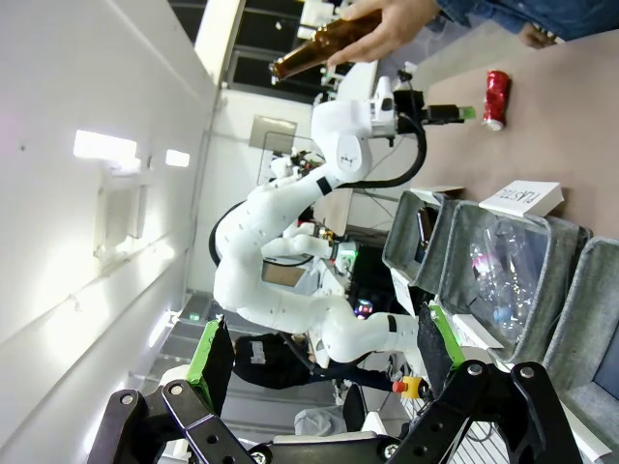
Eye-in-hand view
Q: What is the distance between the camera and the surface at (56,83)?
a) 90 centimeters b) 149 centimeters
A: b) 149 centimeters
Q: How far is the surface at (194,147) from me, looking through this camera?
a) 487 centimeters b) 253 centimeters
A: a) 487 centimeters
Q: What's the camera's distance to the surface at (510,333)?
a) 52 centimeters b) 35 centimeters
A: a) 52 centimeters
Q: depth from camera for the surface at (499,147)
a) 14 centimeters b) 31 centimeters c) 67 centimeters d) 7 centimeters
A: c) 67 centimeters
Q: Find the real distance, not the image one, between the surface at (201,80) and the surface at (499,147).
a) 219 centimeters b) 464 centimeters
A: b) 464 centimeters
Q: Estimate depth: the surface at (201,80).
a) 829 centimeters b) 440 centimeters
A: b) 440 centimeters
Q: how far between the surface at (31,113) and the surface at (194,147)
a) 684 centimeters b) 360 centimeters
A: b) 360 centimeters
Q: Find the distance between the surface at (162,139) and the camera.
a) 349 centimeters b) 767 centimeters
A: a) 349 centimeters
